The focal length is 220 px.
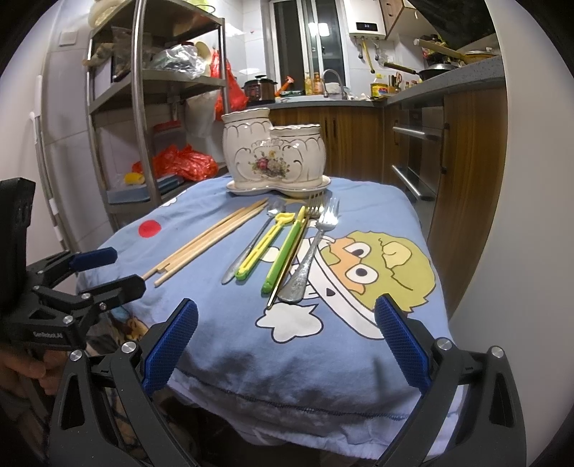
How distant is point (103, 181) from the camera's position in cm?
64.7

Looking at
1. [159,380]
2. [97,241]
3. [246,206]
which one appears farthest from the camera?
[97,241]

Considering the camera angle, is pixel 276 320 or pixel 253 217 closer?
pixel 276 320

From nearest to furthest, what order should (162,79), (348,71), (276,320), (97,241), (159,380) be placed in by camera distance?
(159,380)
(276,320)
(162,79)
(97,241)
(348,71)

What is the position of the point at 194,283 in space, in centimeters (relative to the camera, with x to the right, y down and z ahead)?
(-8.4, 4.2, 18.7)

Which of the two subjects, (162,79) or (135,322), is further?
(162,79)

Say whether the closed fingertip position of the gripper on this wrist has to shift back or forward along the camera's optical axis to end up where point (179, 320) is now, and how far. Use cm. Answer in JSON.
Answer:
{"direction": "back", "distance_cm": 3.9}

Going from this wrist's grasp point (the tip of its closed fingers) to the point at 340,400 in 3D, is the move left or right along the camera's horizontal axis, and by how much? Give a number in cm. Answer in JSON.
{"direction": "right", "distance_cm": 2.9}

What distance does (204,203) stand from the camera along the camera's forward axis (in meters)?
0.358

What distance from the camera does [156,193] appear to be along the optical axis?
58.7 cm

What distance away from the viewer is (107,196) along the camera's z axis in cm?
65.3

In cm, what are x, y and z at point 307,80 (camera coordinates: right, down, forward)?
(20.4, -159.3, 182.4)

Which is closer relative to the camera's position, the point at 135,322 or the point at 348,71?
the point at 135,322

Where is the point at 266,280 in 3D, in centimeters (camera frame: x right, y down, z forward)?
(-1.8, 3.6, 18.2)

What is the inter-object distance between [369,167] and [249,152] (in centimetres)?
148.1

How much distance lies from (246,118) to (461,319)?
454 mm

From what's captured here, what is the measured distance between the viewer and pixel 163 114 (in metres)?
0.915

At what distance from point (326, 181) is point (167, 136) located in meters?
0.901

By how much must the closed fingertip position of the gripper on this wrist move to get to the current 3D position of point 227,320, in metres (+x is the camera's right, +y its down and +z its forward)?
(-0.045, 0.024, 0.021)

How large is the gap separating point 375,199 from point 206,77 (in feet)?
2.796

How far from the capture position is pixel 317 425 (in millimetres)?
101

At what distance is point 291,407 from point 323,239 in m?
0.172

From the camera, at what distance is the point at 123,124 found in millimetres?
694

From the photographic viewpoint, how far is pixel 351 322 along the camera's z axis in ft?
0.464

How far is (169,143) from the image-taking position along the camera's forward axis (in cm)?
88.6

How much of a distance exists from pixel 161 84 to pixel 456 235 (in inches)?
41.34

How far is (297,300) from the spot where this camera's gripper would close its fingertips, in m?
0.038
